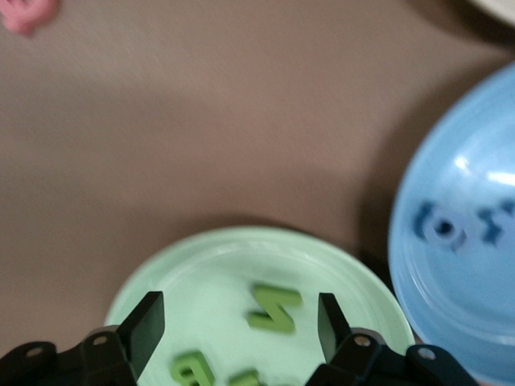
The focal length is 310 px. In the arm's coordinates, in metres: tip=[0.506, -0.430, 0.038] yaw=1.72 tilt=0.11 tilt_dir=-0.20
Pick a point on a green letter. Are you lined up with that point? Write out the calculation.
Green letter: pixel (274, 307)
Where the gripper would land: (246, 278)
Error right in the picture ≈ 0.018 m
Error up in the picture ≈ -0.017 m
Picture right, in the arm's axes = (cos(yaw), sin(yaw)) = (cos(1.72), sin(1.72)) = (-0.149, 0.989)
Picture up, in the arm's axes = (-sin(yaw), cos(yaw)) = (-0.989, -0.149)
Move = error right · picture right + error up · picture up = 0.018 · (-0.149, 0.989) + (-0.017) · (-0.989, -0.149) = (0.014, 0.020) m
New position = tip + move = (0.506, -0.430) + (0.014, 0.020) = (0.520, -0.410) m
Distance to move = √(0.014² + 0.020²) = 0.024 m
Lined up (within 0.02 m)? 0.024 ≥ 0.02, so no
